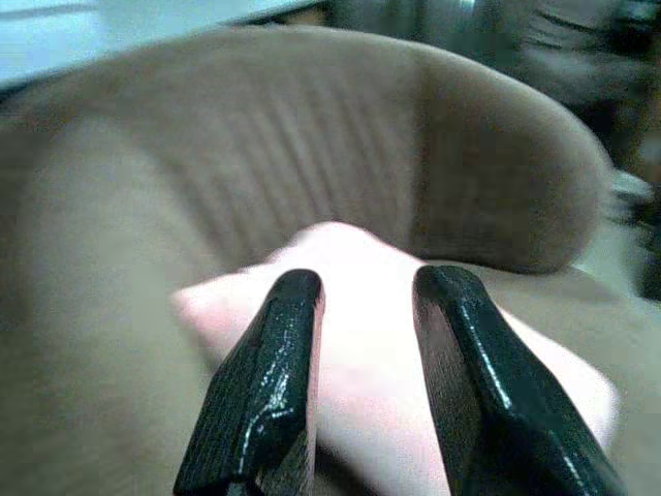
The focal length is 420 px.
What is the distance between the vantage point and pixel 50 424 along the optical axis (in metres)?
0.224

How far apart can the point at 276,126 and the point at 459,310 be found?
47.5 cm

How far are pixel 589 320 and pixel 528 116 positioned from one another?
0.964 feet

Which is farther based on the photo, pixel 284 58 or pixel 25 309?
pixel 284 58

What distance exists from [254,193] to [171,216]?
0.109 meters

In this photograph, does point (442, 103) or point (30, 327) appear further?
point (442, 103)

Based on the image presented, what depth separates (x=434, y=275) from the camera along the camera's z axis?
0.090 meters

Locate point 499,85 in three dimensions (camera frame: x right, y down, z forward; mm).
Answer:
(239, -233, 606)

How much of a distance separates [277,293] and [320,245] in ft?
1.304

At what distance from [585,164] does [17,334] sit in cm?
66.7

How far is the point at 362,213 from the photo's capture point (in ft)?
1.987

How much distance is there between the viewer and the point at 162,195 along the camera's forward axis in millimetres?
401

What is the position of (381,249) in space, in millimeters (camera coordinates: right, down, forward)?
(56, 3, 486)

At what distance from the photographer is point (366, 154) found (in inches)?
23.31

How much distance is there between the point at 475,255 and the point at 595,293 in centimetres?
18.0

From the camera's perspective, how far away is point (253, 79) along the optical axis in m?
0.505

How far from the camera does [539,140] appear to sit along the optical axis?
59.9 cm

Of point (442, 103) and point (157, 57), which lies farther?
point (442, 103)

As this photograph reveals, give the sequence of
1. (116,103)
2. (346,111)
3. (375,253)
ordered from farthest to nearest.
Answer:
(346,111)
(375,253)
(116,103)

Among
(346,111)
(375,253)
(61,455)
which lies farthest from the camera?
(346,111)

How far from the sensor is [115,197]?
35.2 centimetres

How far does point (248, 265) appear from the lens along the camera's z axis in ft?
1.597

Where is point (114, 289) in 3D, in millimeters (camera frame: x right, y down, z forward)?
(-156, 30, 301)
